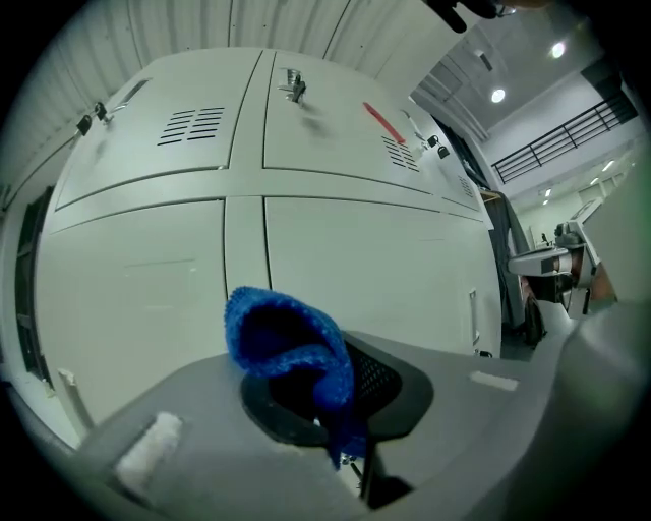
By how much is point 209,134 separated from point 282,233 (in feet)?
0.424

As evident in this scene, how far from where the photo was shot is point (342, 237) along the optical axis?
0.443 feet

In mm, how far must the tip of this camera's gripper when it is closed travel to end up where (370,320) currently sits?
38

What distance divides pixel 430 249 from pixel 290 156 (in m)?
0.203

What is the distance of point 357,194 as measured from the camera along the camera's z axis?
0.498 ft

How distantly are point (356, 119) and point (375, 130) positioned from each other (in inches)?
1.40

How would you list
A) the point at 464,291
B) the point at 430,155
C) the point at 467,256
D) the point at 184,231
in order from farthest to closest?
the point at 430,155 > the point at 467,256 > the point at 464,291 > the point at 184,231

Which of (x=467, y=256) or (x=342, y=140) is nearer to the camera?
(x=342, y=140)

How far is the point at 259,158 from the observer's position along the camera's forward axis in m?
0.118

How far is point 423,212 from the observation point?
0.641 ft

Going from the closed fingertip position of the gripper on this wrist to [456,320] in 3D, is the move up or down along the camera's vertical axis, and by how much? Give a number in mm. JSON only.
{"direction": "down", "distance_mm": 42}

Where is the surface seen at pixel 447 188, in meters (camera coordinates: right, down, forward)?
(0.248, -0.144, 0.255)

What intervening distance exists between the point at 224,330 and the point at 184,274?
4.7 centimetres

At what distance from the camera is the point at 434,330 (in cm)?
16.3

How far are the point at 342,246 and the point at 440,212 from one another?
0.210m

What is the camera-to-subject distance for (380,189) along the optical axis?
0.168 meters

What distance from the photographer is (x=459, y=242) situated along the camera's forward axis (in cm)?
22.8

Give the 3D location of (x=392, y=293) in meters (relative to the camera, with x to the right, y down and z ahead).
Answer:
(0.065, 0.036, 0.145)

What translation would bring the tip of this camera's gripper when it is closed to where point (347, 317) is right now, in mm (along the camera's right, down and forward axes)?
(9, -3, 13)

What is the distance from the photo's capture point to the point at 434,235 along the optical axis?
7.72 inches

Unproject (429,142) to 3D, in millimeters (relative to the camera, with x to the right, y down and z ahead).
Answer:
(222, -251, 250)

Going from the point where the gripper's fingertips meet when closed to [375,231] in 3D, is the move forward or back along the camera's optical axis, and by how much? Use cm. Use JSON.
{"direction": "forward", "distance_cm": 4.1}

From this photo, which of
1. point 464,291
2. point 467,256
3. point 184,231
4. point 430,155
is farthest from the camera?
point 430,155

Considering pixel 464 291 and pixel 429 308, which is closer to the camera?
pixel 429 308

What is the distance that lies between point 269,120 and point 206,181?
3.96 inches

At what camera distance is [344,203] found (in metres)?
0.143
